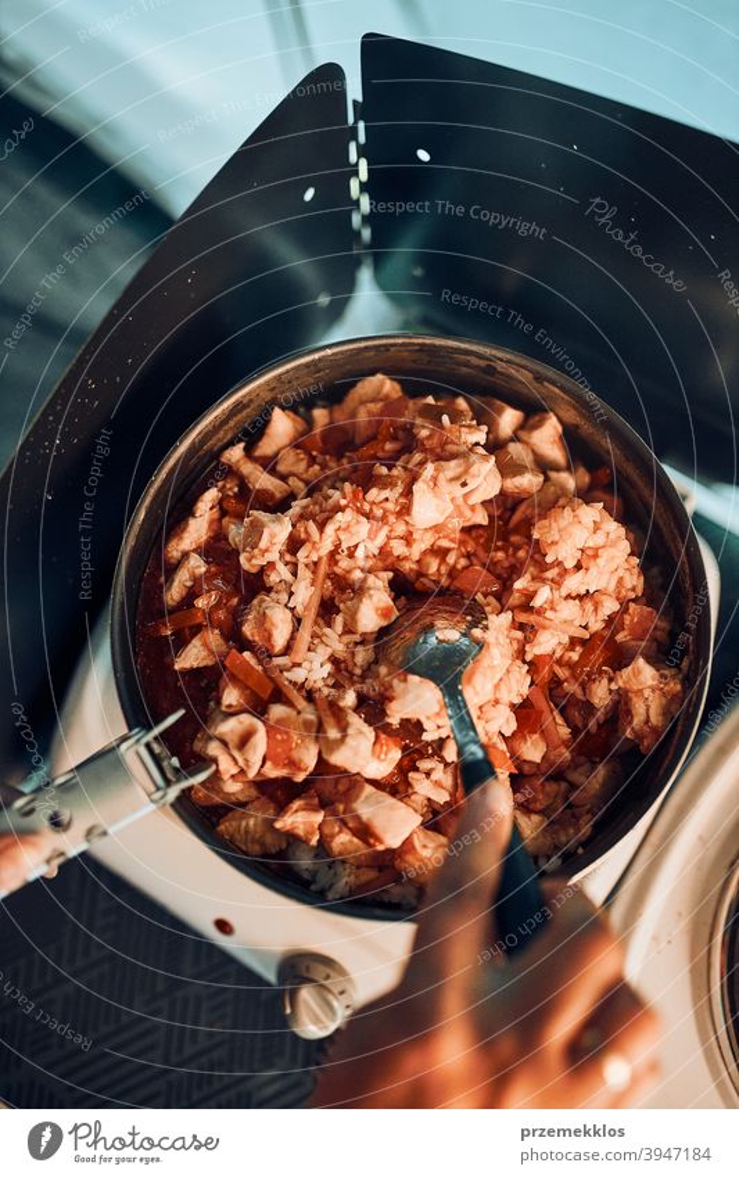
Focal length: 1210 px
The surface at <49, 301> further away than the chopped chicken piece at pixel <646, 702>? yep
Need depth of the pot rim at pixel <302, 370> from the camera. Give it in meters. Looks like 0.415 meters.
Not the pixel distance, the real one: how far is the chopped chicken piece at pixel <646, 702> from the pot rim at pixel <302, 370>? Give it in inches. Looks like 6.3 inches.
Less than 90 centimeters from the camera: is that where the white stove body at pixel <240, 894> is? yep
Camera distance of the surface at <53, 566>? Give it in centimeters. 45.5 centimeters or so.
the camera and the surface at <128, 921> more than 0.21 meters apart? yep
